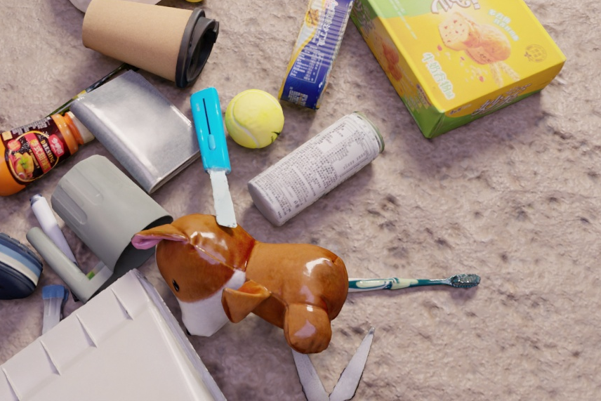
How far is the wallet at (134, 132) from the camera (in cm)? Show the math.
Edge pixels: (102, 85), (182, 171)
Actual span parallel to the image plane ≈ 13.1 cm
Apparent span = √((182 − 102)² + (171 − 85)²) = 117 px
Focal length ≈ 640 px
Depth = focal length × actual span / apparent span = 640 × 13.1 / 117 = 71.7 cm
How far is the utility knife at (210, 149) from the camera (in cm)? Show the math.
Edge pixels: (201, 89), (230, 228)
Actual span parallel to the image plane ≈ 14.8 cm
Apparent span = √((230 − 201)² + (228 − 89)²) = 142 px
Depth = focal length × actual span / apparent span = 640 × 14.8 / 142 = 66.7 cm
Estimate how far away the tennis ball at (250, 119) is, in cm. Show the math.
Edge pixels: (224, 118), (284, 118)
Actual span parallel to the image plane ≈ 6.6 cm
Apparent span = 284 − 224 = 60 px
Depth = focal length × actual span / apparent span = 640 × 6.6 / 60 = 70.4 cm
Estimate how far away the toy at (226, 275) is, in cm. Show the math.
Edge pixels: (131, 240), (345, 301)
Actual span parallel to the image plane ≈ 21.1 cm
Apparent span = √((345 − 131)² + (301 − 240)²) = 223 px
Depth = focal length × actual span / apparent span = 640 × 21.1 / 223 = 60.6 cm
